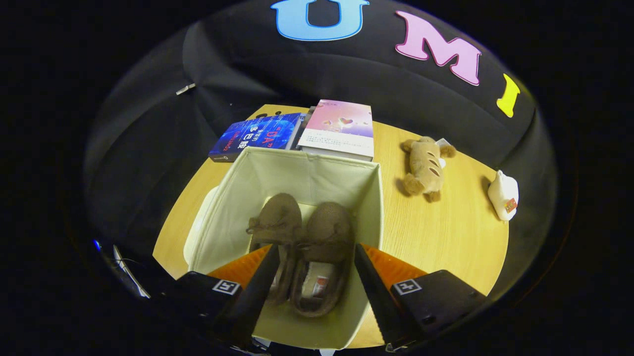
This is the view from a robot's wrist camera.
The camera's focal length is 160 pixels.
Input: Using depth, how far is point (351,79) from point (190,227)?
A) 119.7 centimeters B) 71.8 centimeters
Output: B
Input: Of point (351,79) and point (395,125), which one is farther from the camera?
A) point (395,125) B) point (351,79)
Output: A
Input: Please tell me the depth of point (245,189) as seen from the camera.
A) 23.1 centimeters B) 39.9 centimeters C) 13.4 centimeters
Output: A
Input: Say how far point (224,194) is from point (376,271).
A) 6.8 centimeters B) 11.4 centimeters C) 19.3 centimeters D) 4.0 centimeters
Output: C
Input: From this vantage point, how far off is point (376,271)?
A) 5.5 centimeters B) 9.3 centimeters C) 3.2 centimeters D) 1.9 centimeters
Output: B
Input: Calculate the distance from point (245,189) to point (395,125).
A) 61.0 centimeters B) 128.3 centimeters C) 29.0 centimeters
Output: A
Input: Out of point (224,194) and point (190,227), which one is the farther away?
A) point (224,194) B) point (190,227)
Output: B
